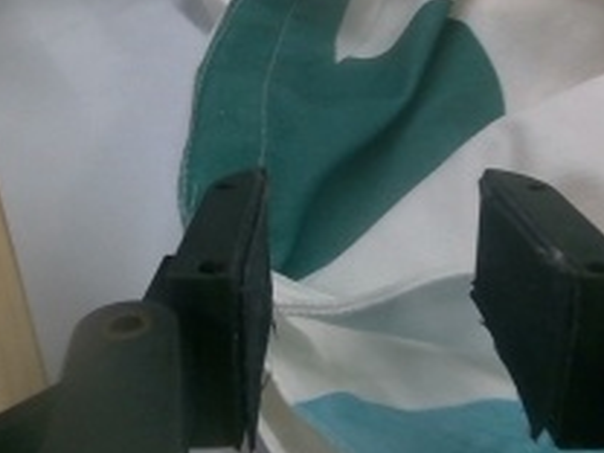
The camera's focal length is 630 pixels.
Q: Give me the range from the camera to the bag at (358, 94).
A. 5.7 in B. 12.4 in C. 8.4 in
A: C.
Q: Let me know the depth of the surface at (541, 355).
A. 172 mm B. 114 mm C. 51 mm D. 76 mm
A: D.
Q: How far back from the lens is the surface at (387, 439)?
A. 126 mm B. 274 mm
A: A.
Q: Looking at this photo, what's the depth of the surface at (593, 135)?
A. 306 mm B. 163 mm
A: B.
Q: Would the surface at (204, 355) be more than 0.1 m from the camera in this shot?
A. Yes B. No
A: B.
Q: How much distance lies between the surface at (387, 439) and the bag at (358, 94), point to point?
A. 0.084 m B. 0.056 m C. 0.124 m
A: C.
